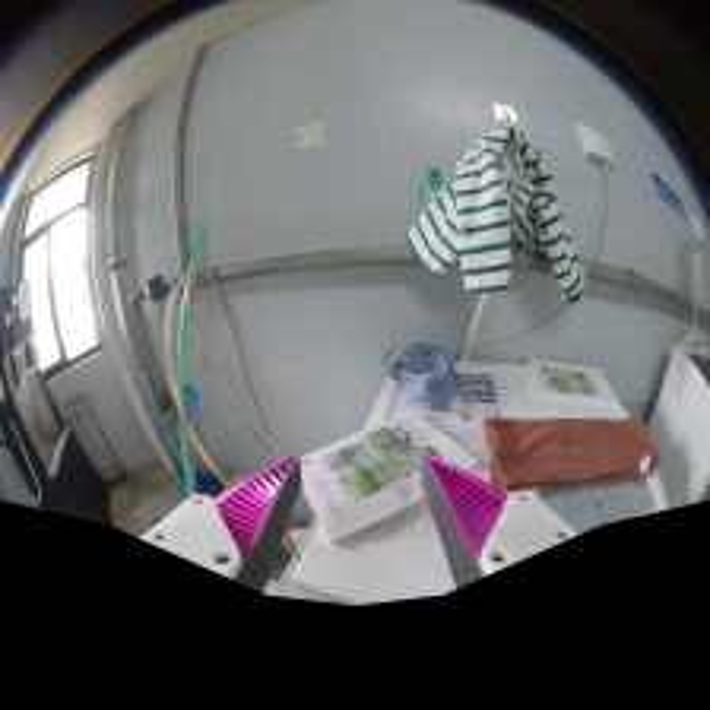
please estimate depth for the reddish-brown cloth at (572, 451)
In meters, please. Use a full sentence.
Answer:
Measured from the camera, the reddish-brown cloth at (572, 451) is 0.32 meters away.
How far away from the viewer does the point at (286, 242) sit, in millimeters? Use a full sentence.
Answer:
The distance from the camera to the point at (286, 242) is 735 millimeters.
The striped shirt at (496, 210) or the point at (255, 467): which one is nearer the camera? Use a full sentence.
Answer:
Of the striped shirt at (496, 210) and the point at (255, 467), the camera is closer to the striped shirt at (496, 210).
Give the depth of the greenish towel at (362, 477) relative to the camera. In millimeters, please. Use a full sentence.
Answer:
The camera sees the greenish towel at (362, 477) at a depth of 363 millimeters.
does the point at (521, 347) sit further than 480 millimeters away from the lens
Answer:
yep
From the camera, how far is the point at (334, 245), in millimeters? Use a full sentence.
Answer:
The camera sees the point at (334, 245) at a depth of 699 millimeters.
